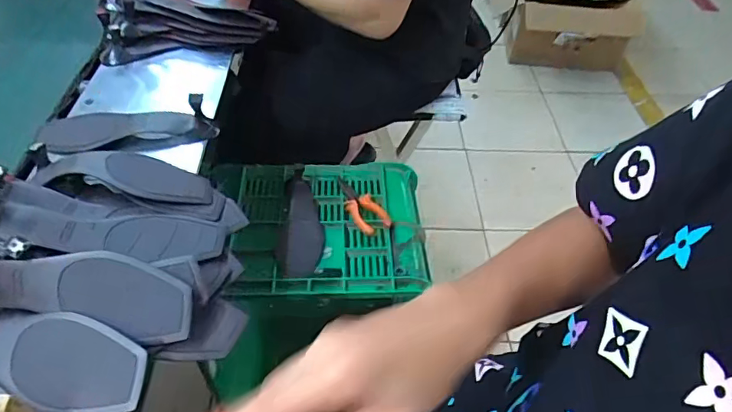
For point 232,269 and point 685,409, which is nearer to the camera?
point 685,409

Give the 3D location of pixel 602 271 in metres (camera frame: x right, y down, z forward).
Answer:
(0.195, 0.054, 0.400)

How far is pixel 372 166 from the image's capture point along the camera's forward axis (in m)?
0.941

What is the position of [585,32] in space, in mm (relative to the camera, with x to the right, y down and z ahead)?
(1019, -803, 2263)

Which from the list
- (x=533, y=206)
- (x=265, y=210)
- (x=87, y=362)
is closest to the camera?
(x=87, y=362)

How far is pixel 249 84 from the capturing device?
3.126 feet

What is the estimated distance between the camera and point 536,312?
1.196ft

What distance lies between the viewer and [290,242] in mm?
806

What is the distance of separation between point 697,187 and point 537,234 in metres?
0.133

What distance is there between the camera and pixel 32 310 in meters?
0.431

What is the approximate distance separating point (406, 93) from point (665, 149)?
27.99 inches

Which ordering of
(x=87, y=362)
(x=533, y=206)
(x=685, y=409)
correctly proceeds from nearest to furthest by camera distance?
1. (x=685, y=409)
2. (x=87, y=362)
3. (x=533, y=206)

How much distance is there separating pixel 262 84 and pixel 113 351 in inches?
25.67

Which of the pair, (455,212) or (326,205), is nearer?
(326,205)

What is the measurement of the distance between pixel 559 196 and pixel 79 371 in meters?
1.598

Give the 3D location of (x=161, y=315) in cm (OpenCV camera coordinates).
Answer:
(-18.5, 9.9, 43.8)

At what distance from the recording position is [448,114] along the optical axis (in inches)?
41.37

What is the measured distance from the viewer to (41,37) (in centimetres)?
84.4

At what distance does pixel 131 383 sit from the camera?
1.329 feet

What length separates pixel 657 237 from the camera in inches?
12.45

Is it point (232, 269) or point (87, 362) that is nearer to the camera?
point (87, 362)

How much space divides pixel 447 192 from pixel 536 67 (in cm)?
98.0

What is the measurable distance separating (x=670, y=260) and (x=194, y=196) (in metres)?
0.471
